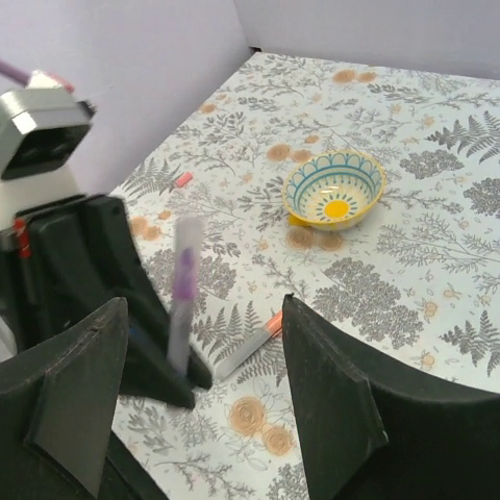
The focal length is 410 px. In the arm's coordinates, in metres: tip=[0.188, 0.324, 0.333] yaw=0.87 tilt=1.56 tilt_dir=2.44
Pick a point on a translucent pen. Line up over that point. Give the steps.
Translucent pen: pixel (272, 328)
Going straight down, the gripper lands at: (331, 475)
Error right in the picture ≈ -0.036 m
Error up in the picture ≈ 0.148 m
Picture right, in the arm's axes = (cos(yaw), sin(yaw)) = (cos(0.87), sin(0.87)) = (0.645, 0.764)
Picture up, in the arm's axes = (-sin(yaw), cos(yaw)) = (-0.764, 0.645)
Move = error right * picture right + error up * picture up = -0.036 * (0.645, 0.764) + 0.148 * (-0.764, 0.645) = (-0.136, 0.068) m
Goal = tip + move = (0.188, 0.324) + (-0.136, 0.068) = (0.052, 0.392) m
Distance to move = sqrt((-0.136)^2 + 0.068^2) = 0.152 m
Lined up to begin with (within 0.02 m)? 0.152 >= 0.02, so no
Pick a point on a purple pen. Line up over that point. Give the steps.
Purple pen: pixel (189, 226)
Going straight down, the gripper lands at: (331, 475)
Error right in the picture ≈ -0.011 m
Error up in the picture ≈ 0.050 m
Picture right, in the arm's axes = (cos(yaw), sin(yaw)) = (cos(0.87), sin(0.87)) = (0.645, 0.764)
Picture up, in the arm's axes = (-sin(yaw), cos(yaw)) = (-0.764, 0.645)
Move = error right * picture right + error up * picture up = -0.011 * (0.645, 0.764) + 0.050 * (-0.764, 0.645) = (-0.045, 0.024) m
Goal = tip + move = (0.188, 0.324) + (-0.045, 0.024) = (0.143, 0.348) m
Distance to move = sqrt((-0.045)^2 + 0.024^2) = 0.051 m
Lined up to begin with (within 0.02 m)? 0.051 >= 0.02, so no
